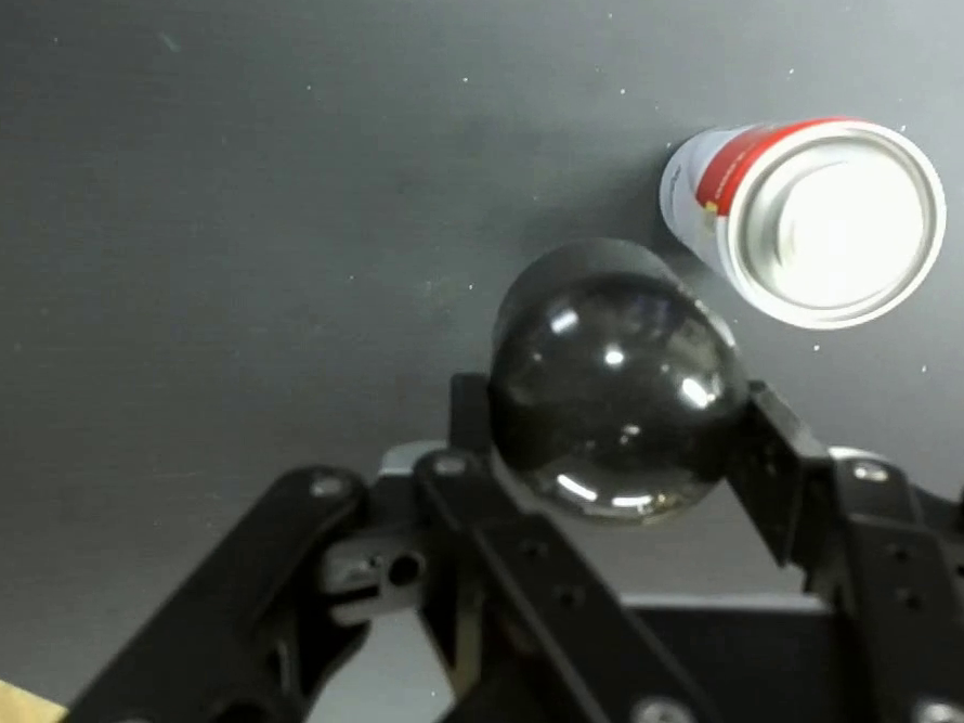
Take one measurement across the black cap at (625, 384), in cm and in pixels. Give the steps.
Actual size ≈ 4.8 cm
Edge pixels: (493, 344), (735, 417)
Size in pixels = √((735 − 493)² + (417 − 344)²) = 253 px
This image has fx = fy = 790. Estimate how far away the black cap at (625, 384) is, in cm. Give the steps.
Depth = focal length × actual size / size in pixels = 790 × 4.8 / 253 = 15.0 cm
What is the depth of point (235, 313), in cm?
37.3
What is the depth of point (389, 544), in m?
0.114
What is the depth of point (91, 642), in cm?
43.1
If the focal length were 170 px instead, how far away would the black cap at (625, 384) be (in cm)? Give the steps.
Depth = focal length × actual size / size in pixels = 170 × 4.8 / 253 = 3.2 cm
